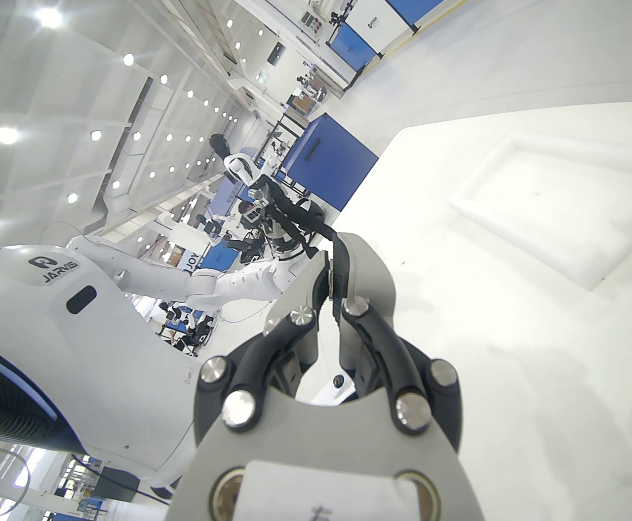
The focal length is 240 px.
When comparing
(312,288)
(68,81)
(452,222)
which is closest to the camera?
(312,288)

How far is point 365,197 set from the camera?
0.822 m

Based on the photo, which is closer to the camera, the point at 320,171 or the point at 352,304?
the point at 352,304

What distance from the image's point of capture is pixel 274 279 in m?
0.570

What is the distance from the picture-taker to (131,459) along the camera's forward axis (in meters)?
0.348

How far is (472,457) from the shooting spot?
0.238m

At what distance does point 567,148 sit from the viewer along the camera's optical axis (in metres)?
0.310

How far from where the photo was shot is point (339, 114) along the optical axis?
5.214m

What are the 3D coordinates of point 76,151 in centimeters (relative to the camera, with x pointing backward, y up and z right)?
(-379.3, 167.4, -415.5)

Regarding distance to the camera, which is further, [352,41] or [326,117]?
[352,41]

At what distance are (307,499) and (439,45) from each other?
367.0 centimetres

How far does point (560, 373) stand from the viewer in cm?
22.2

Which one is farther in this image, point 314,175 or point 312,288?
point 314,175

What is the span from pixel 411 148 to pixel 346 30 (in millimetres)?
5248

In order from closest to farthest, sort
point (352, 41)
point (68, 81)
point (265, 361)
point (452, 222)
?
point (265, 361)
point (452, 222)
point (68, 81)
point (352, 41)

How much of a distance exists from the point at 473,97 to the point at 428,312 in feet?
6.354

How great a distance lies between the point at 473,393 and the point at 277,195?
43.1 centimetres

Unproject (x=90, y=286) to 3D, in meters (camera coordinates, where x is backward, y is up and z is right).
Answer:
(-0.390, -0.067, -0.395)

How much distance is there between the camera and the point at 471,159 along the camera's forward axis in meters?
0.484

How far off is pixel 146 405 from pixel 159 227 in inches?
258.51

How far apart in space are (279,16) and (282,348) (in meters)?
6.403

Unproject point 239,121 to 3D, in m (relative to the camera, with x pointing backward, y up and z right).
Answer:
(-5.963, 3.227, -1.965)

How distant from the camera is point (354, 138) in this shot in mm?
1378
